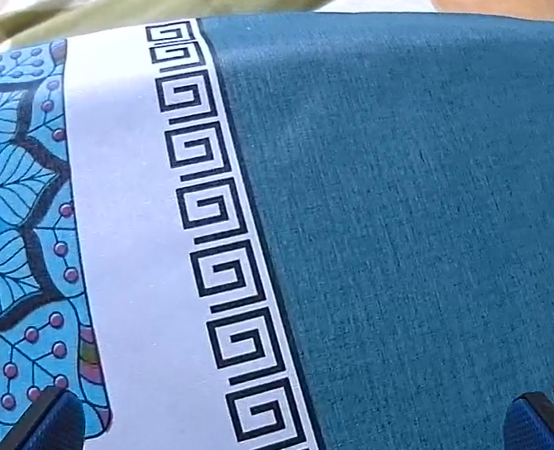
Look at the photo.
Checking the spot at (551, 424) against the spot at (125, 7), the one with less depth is the spot at (551, 424).
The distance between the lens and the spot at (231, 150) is 7.3 inches.
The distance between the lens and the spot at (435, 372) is 6.5 inches.
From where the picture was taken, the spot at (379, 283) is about 6.9 inches away.
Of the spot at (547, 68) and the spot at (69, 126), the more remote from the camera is the spot at (547, 68).
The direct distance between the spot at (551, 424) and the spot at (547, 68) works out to 8.0 inches.
